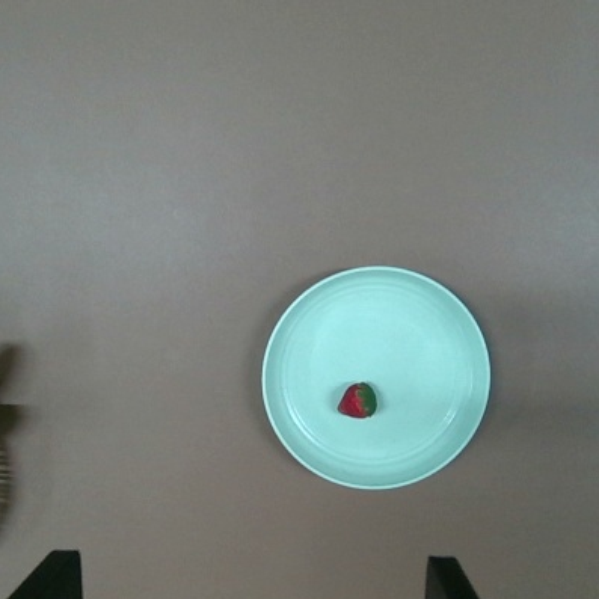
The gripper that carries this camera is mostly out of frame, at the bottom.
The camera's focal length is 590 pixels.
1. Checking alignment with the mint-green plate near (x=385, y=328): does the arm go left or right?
right
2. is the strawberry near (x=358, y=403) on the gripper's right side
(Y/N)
Y
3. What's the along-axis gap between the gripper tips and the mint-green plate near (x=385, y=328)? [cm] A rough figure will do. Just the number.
36
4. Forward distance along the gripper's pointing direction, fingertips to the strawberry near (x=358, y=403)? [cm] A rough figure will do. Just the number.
34
